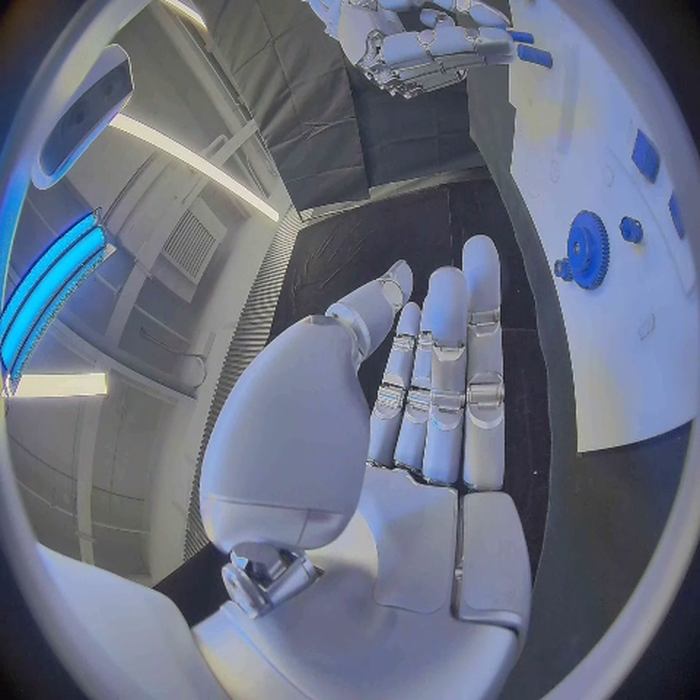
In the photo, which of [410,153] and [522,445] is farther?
[410,153]

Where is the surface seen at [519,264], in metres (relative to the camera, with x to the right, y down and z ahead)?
(0.702, -0.296, 0.639)

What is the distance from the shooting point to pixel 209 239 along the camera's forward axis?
1.476 metres

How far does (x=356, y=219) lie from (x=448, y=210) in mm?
551

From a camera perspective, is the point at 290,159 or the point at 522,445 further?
the point at 290,159

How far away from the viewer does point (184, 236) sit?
1.245m

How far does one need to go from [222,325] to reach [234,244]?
98.0cm

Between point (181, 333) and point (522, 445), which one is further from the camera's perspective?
point (181, 333)

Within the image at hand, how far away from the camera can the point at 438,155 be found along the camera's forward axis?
2.947ft

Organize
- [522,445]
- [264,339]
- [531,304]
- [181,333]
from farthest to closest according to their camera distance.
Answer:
[181,333]
[264,339]
[531,304]
[522,445]

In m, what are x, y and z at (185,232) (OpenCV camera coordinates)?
(-1.474, -0.838, 1.251)

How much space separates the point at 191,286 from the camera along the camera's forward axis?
1388mm

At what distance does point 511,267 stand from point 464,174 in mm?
633

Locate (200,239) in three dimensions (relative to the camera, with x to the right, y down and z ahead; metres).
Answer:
(-1.411, -0.824, 1.393)

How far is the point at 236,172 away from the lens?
1.786 metres

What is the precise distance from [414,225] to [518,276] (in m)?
0.540

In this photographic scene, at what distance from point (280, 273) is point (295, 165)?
58.4cm

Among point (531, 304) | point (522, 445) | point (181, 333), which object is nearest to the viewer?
point (522, 445)

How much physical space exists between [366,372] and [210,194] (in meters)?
2.182

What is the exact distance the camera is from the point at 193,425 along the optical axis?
1.117 m

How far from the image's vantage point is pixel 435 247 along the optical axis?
32.66 inches

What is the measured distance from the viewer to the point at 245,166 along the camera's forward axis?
1890mm

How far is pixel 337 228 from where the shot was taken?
3.892 feet
